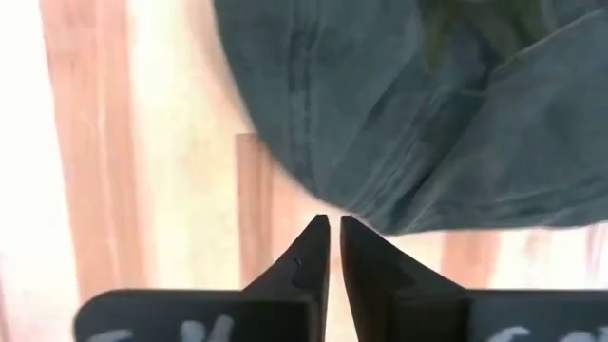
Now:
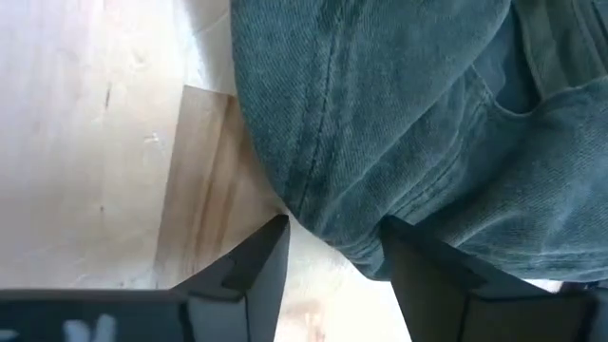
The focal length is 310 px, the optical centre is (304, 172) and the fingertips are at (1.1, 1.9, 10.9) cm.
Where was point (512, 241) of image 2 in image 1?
[470, 194]
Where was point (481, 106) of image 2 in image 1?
[441, 97]
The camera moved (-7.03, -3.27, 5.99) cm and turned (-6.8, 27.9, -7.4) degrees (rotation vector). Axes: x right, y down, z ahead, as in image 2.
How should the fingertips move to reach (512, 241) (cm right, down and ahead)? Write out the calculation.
In image 1: (470, 194)
Lens distortion: small
Corrected for the turn = (470, 194) rotated by (6.8, -27.9, 7.4) degrees = (304, 166)
Shift in x = 304 - 512 = -208 px
Pixels from centre = 304 - 304 = 0 px
Depth = (focal length × move right - pixels from centre × move ahead) / shift = (310 × (-7.03) - 0 × 5.99) / (-208) = (-2179.3 - 0) / (-208) = -2179.3 / (-208) = 10.5 cm
Right of the camera = (x - centre x) × depth / focal length = (512 - 304) × 10.5 / 310 = 7.0 cm
Down from the camera = (y - centre y) × depth / focal length = (241 - 172) × 10.5 / 310 = 2.3 cm
From the fingertips = (right, down, depth) - fingertips = (7.0, 2.3, 10.5) - (1.1, 1.9, 10.9) = (5.9, 0.4, -0.4) cm
Between the fingers? no
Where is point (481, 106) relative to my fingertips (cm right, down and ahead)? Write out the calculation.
In image 1: (441, 97)
Lens distortion: small
Corrected for the turn = (441, 97) rotated by (6.8, -27.9, 7.4) degrees = (294, 73)
Shift in x = 294 - 481 = -187 px
Pixels from centre = 294 - 304 = -10 px
Depth = (focal length × move right - pixels from centre × move ahead) / shift = (310 × (-7.03) - (-10) × 5.99) / (-187) = (-2179.3 - (-59.9)) / (-187) = -2119.4 / (-187) = 11.3 cm
Right of the camera = (x - centre x) × depth / focal length = (481 - 304) × 11.3 / 310 = 6.5 cm
Down from the camera = (y - centre y) × depth / focal length = (106 - 172) × 11.3 / 310 = -2.4 cm
From the fingertips = (right, down, depth) - fingertips = (6.5, -2.4, 11.3) - (1.1, 1.9, 10.9) = (5.4, -4.3, 0.4) cm
Between the fingers? no
